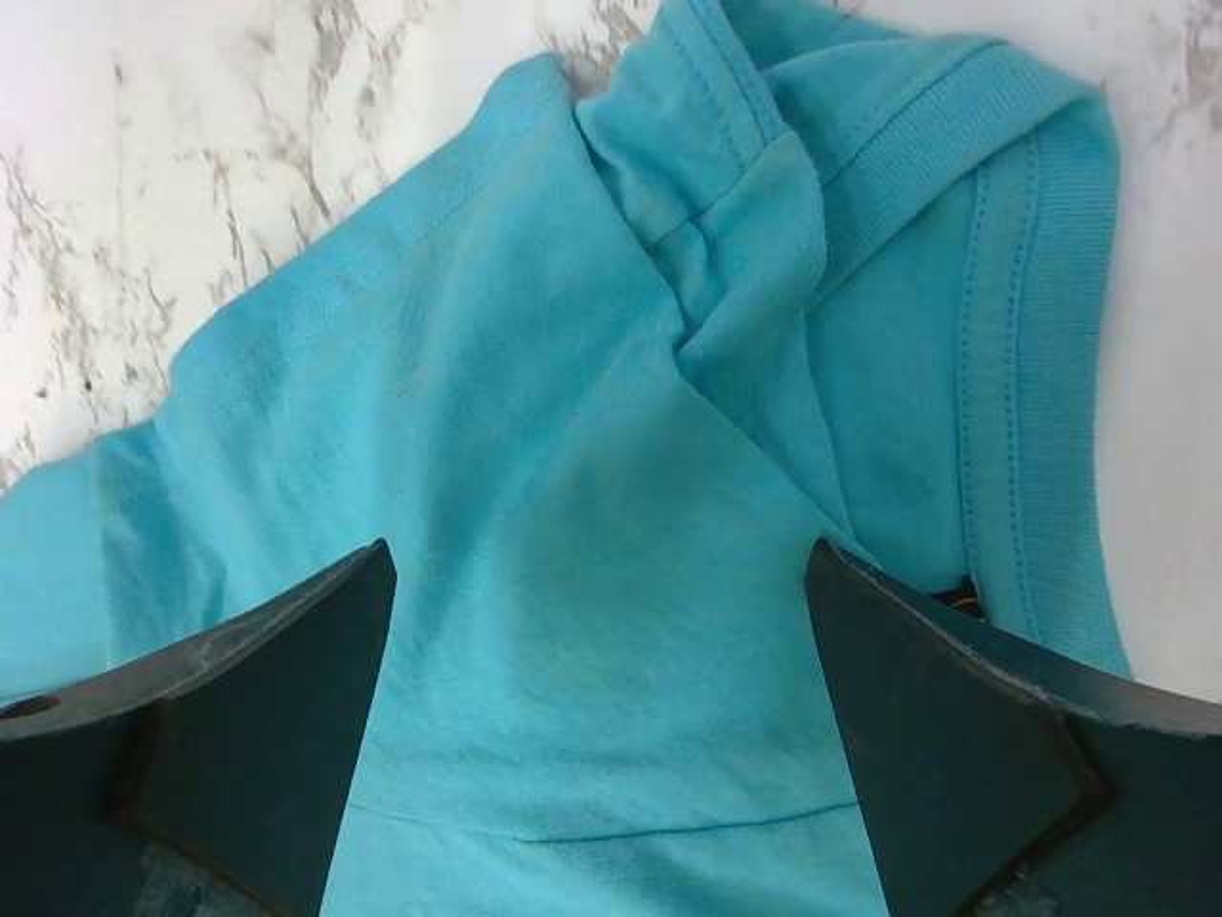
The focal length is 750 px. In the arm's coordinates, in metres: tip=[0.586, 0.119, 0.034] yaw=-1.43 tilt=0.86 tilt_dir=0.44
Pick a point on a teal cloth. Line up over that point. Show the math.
Teal cloth: at (739, 306)
Where the gripper would land: (605, 560)
Gap right in the picture ~ 0.027 m
Gap up in the picture ~ 0.051 m
Picture right, in the arm's axes = (cos(yaw), sin(yaw)) = (cos(-1.43), sin(-1.43)) = (0.140, -0.990)
Picture up, in the arm's axes = (-sin(yaw), cos(yaw)) = (0.990, 0.140)
Move = gap right * picture right + gap up * picture up = 0.027 * (0.140, -0.990) + 0.051 * (0.990, 0.140) = (0.054, -0.020) m
Goal = tip + move = (0.586, 0.119) + (0.054, -0.020) = (0.640, 0.099) m
Length of the move = sqrt(0.054**2 + (-0.020)**2) = 0.058 m
Lined up before moving (within 0.02 m)? 0.058 >= 0.02, so no
